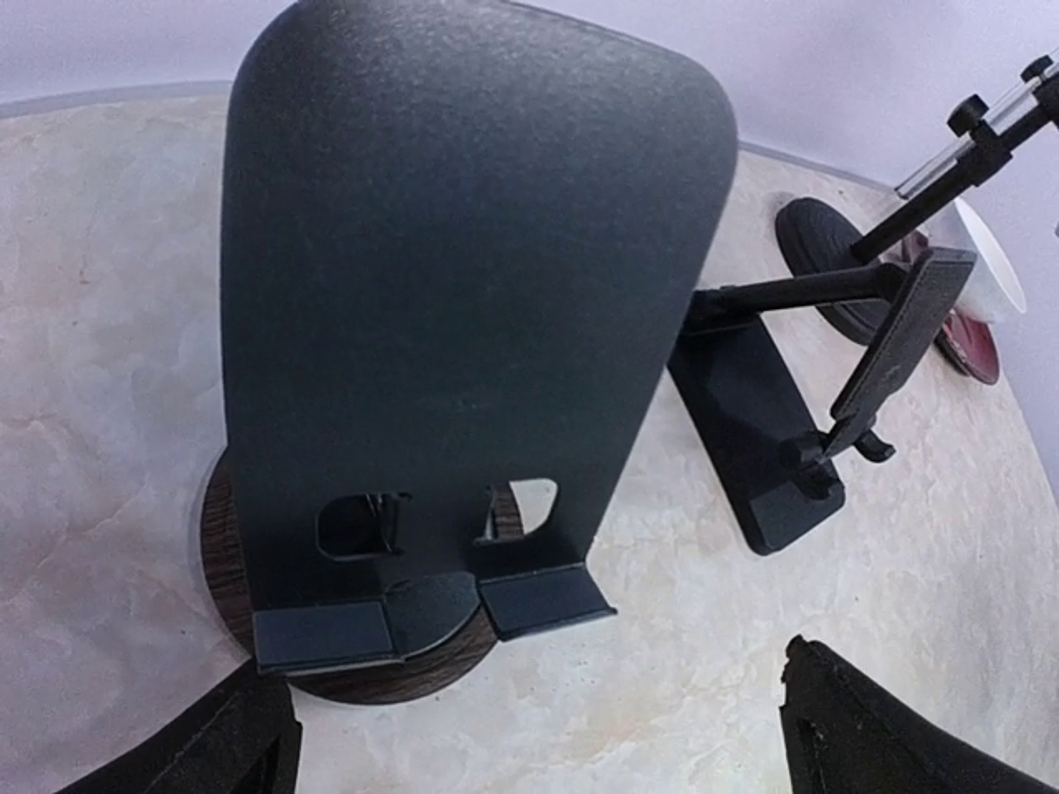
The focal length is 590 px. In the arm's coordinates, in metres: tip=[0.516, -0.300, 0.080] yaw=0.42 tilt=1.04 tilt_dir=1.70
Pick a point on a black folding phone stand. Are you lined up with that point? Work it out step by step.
Black folding phone stand: at (818, 239)
Going straight down, the gripper lands at: (436, 690)
Offset right in the image ≈ 0.221 m
Offset up in the image ≈ 0.242 m
Image right, in the arm's axes = (cos(yaw), sin(yaw)) = (cos(0.42), sin(0.42)) = (0.913, 0.408)
Image up, in the arm's axes = (-sin(yaw), cos(yaw)) = (-0.408, 0.913)
Move = offset right × image right + offset up × image up = 0.221 × (0.913, 0.408) + 0.242 × (-0.408, 0.913) = (0.103, 0.311) m
Target = tip + move = (0.516, -0.300) + (0.103, 0.311) = (0.619, 0.011) m
Distance to move = √(0.103² + 0.311²) = 0.328 m
Lined up (within 0.02 m)? 0.328 ≥ 0.02, so no
